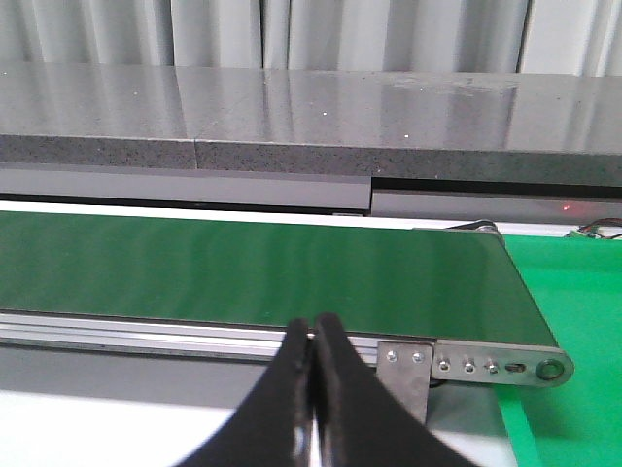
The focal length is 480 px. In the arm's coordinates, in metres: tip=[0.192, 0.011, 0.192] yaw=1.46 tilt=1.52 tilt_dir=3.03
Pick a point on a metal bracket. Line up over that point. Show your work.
Metal bracket: at (404, 364)
Spot straight below the gripper: below the picture
Gap right in the picture ≈ 0.059 m
Gap up in the picture ≈ 0.148 m
Picture right, in the arm's axes = (cos(yaw), sin(yaw)) = (cos(1.46), sin(1.46)) = (0.111, 0.994)
Picture up, in the arm's axes = (-sin(yaw), cos(yaw)) = (-0.994, 0.111)
Move = gap right · picture right + gap up · picture up = 0.059 · (0.111, 0.994) + 0.148 · (-0.994, 0.111) = (-0.141, 0.075) m
Target = tip + move = (0.192, 0.011) + (-0.141, 0.075) = (0.051, 0.086) m
Length of the move = √((-0.141)² + 0.075²) = 0.160 m
Lined up before the move (within 0.02 m)? 0.160 ≥ 0.02, so no
